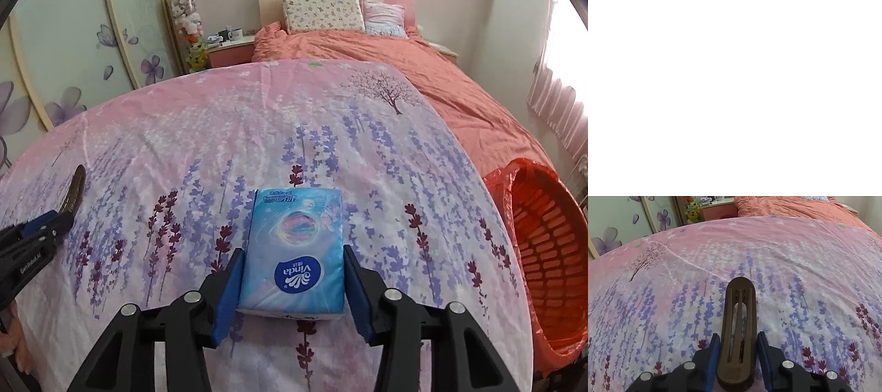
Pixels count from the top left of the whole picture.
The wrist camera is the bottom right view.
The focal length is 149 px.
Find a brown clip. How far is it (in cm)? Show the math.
Pixel: (738, 335)
Endpoints: (721, 332), (756, 337)
Size in the image = sqrt((756 - 721)^2 + (337 - 332)^2) = 35 px
Actual size ≈ 2.9 cm
Distance = focal length * actual size / size in the image = 149 * 2.9 / 35 = 12.3 cm
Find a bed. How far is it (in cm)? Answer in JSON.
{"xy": [812, 253], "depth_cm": 20.8}
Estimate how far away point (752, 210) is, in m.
1.101
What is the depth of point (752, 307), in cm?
13.7
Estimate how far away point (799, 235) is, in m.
0.249
